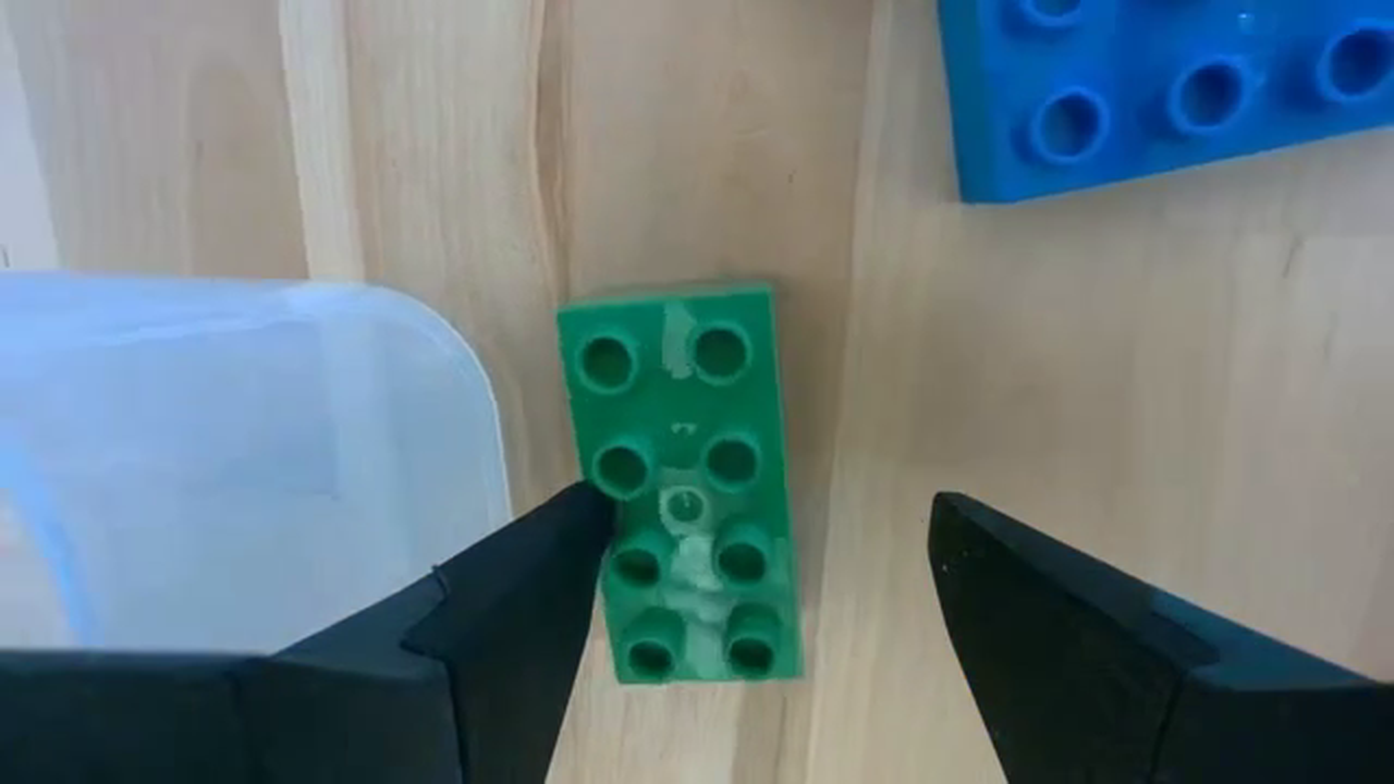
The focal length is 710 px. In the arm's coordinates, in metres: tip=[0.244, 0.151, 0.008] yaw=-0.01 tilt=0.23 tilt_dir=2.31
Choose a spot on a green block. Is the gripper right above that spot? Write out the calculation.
Green block: pixel (680, 512)
Going straight down, the gripper lands at: (769, 521)
Error right in the picture: about -0.013 m
Error up in the picture: about 0.002 m
Picture right, in the arm's axes = (cos(yaw), sin(yaw)) = (cos(-0.01), sin(-0.01)) = (1.000, -0.010)
Picture up, in the arm's axes = (-sin(yaw), cos(yaw)) = (0.010, 1.000)
Move = error right * picture right + error up * picture up = -0.013 * (1.000, -0.010) + 0.002 * (0.010, 1.000) = (-0.013, 0.002) m
Target = tip + move = (0.244, 0.151) + (-0.013, 0.002) = (0.231, 0.153) m
Length of the move = sqrt((-0.013)^2 + 0.002^2) = 0.013 m
Lined up (within 0.02 m)? 0.013 < 0.02, so yes
